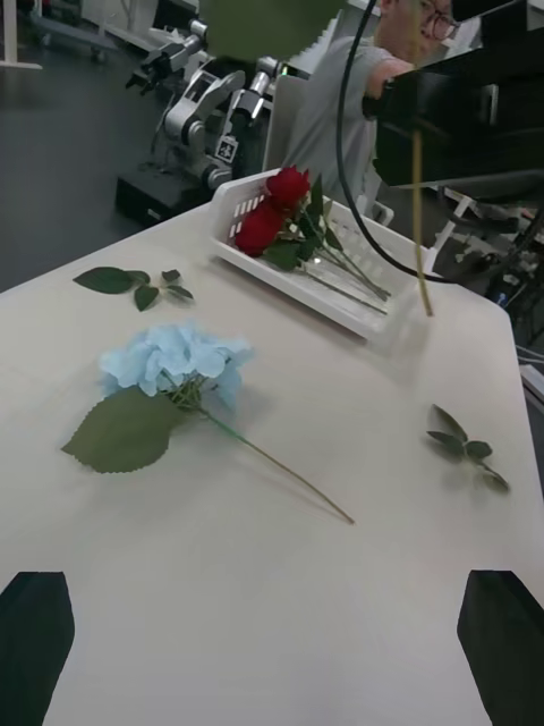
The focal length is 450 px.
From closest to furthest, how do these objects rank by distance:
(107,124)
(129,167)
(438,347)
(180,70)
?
(438,347) → (180,70) → (129,167) → (107,124)

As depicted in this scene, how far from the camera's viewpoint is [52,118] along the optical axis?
3089mm

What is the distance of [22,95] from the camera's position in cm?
322.9

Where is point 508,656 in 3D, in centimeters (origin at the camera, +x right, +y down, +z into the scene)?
(4.8, 5.9, 8.8)

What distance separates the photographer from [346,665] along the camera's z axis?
34.6 cm

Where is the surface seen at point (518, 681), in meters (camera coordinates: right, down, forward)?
(0.048, 0.061, 0.085)

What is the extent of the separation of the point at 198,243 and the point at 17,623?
2.502 feet

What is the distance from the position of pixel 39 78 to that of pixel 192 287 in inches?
162.37

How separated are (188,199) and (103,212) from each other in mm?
455

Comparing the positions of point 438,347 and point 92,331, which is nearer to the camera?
point 92,331

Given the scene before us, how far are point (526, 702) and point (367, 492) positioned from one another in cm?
41.7

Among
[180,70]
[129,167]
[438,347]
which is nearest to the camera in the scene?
[438,347]

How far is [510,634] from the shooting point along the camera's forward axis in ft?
0.291

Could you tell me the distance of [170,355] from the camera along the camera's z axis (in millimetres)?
398

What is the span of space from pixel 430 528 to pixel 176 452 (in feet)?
0.933

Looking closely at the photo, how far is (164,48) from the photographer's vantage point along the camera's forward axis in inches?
81.67

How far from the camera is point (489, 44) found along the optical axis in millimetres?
231

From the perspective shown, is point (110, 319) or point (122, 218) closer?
point (110, 319)

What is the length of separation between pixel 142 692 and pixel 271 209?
0.723 m

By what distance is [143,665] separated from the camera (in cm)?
30.2

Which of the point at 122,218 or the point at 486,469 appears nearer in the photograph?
the point at 486,469

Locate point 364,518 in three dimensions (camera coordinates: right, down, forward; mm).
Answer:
(98, 161, 459)

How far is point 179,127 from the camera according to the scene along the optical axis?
2.054 meters
